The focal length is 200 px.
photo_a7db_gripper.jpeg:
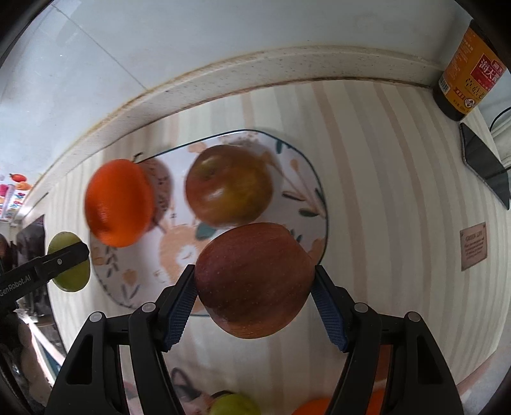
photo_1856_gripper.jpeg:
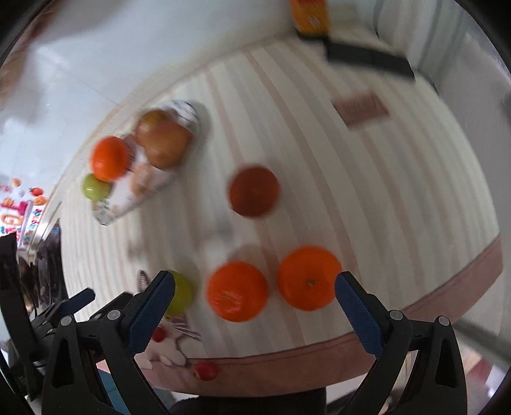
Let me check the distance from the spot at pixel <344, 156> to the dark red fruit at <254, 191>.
around 118 mm
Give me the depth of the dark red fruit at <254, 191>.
around 178 mm
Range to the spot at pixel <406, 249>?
around 172 mm
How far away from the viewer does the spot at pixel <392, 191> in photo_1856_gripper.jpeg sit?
around 185 mm
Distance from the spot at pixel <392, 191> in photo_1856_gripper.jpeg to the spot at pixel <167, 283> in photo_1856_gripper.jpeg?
around 232 mm
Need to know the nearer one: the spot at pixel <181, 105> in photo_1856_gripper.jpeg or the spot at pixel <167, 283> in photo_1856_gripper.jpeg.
the spot at pixel <167, 283> in photo_1856_gripper.jpeg
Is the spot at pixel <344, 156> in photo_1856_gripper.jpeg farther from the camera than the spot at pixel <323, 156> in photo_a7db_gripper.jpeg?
yes
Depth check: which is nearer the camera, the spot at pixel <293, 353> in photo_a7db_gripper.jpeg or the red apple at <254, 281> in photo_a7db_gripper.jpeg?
the red apple at <254, 281> in photo_a7db_gripper.jpeg
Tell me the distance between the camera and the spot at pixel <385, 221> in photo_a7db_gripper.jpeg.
around 156 mm
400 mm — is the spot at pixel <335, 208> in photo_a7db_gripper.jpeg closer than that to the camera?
yes
